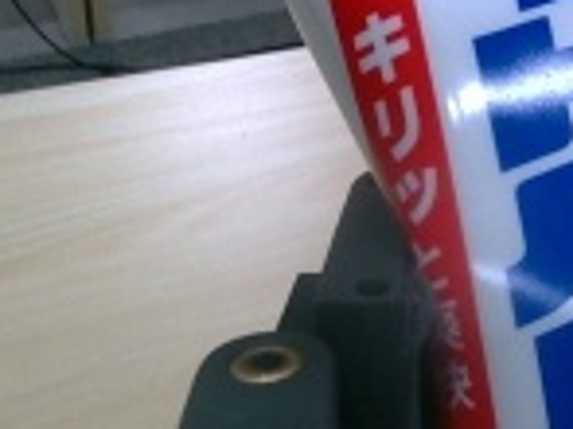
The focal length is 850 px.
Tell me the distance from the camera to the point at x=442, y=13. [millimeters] 76
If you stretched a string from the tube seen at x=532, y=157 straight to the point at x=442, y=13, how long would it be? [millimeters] 16
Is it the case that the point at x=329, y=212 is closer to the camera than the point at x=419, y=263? No
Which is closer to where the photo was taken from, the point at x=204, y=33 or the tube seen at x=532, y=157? tube seen at x=532, y=157
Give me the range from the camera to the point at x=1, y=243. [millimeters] 352
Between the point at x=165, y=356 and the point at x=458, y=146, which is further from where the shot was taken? point at x=165, y=356
